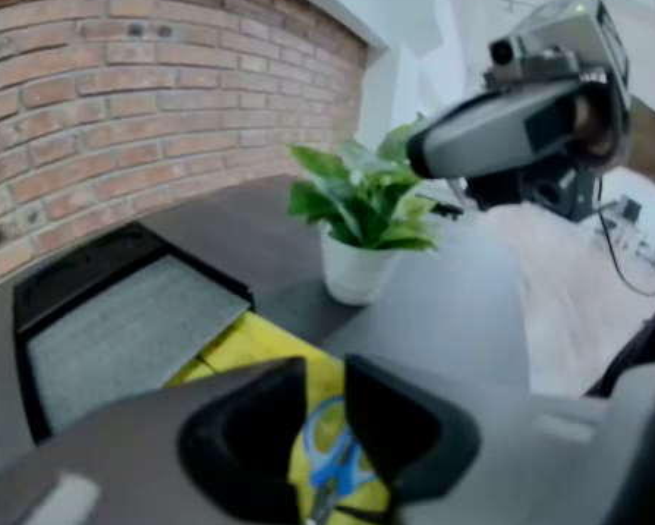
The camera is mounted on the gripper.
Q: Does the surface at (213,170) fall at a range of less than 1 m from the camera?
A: Yes
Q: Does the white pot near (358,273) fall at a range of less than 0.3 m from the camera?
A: Yes
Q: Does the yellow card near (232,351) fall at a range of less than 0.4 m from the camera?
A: Yes
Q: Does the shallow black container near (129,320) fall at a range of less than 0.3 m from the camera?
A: Yes
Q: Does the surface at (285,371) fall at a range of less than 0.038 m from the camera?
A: No
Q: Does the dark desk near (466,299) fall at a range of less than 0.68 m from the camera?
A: Yes
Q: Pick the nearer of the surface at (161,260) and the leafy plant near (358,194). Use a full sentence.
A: Of the surface at (161,260) and the leafy plant near (358,194), nearest the camera position is the leafy plant near (358,194).
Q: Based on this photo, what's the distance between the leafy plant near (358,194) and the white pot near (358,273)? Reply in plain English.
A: Straight-line distance, the leafy plant near (358,194) to the white pot near (358,273): 0.091 m.
